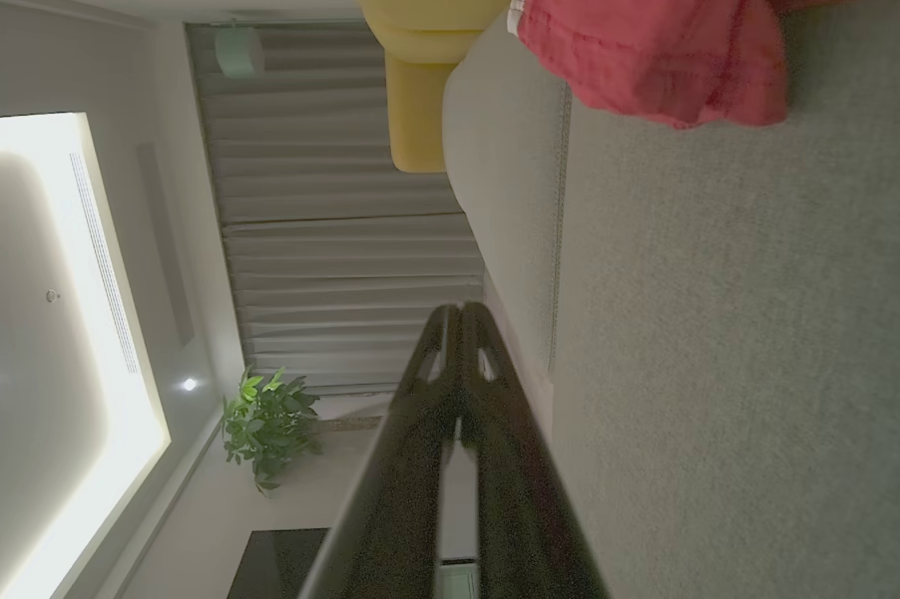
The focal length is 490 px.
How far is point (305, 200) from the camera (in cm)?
377.3
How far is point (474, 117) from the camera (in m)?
1.097
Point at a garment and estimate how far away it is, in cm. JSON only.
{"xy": [643, 12], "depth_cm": 14.6}
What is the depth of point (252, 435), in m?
3.471
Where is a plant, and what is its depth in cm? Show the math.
Pixel: (270, 416)
Edge pixels: (268, 382), (275, 487)
Size in pixels = sqrt((275 - 268)^2 + (487 - 382)^2) = 105 px
Physical size: about 73.9 cm
Depth = focal length * physical size / size in pixels = 490 * 73.9 / 105 = 344.9 cm
